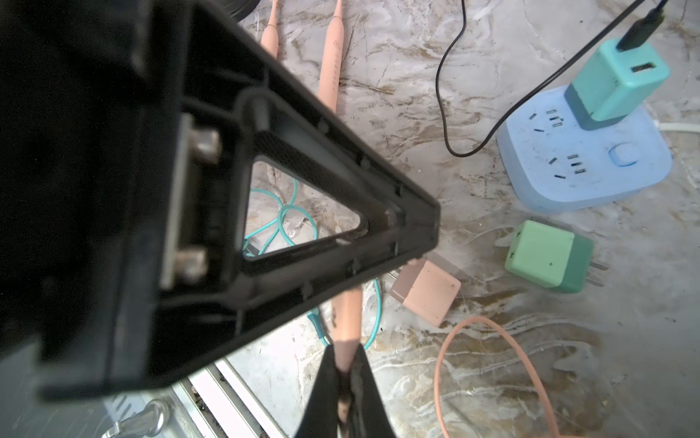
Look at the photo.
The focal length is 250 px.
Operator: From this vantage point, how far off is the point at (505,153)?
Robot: 22.6 cm.
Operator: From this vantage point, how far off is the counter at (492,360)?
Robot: 19.7 cm.
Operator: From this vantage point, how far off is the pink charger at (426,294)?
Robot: 19.8 cm.
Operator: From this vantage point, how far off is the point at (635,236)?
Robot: 19.7 cm.
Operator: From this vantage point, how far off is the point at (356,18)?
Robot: 33.7 cm.
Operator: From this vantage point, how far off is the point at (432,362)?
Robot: 20.7 cm.
